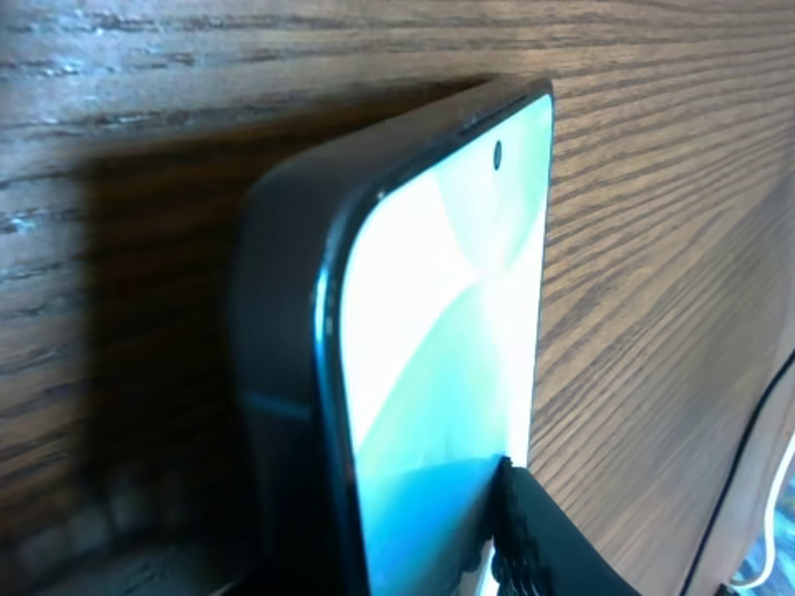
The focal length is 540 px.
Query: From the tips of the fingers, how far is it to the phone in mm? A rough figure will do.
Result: 53 mm
